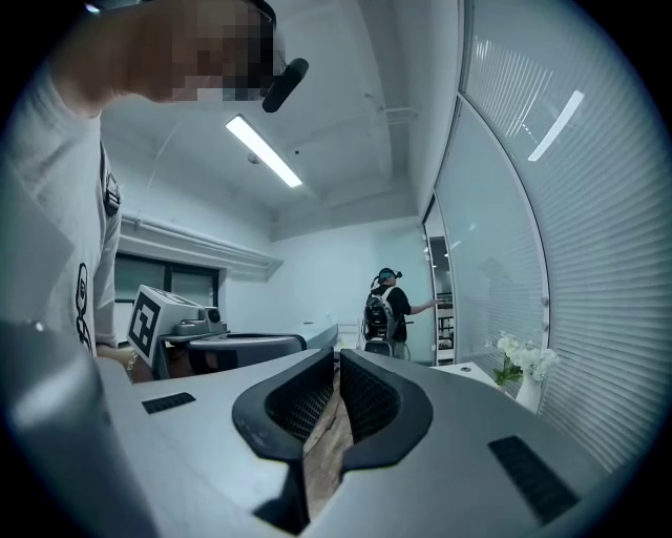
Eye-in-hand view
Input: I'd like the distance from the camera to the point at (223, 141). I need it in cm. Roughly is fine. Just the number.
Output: 157
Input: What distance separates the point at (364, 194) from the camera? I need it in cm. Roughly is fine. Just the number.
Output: 279
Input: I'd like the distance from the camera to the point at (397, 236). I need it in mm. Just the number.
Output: 2475
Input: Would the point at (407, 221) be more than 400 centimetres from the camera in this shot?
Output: No
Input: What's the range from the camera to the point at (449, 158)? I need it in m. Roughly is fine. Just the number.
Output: 0.98
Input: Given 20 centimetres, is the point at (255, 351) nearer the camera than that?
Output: Yes
